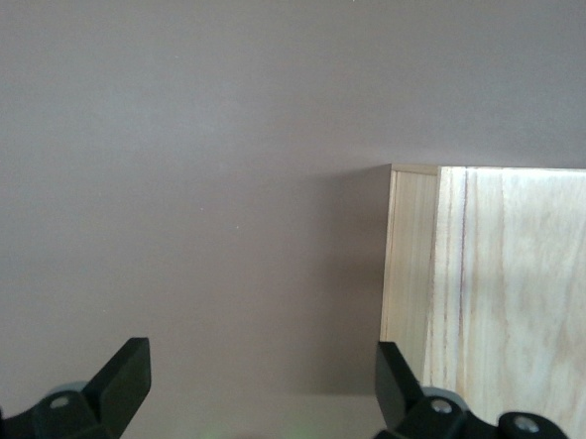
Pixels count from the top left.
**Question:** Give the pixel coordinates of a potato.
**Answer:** I don't see a potato.

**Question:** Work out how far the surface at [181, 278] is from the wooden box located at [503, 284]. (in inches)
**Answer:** Estimated: 19.0 inches.

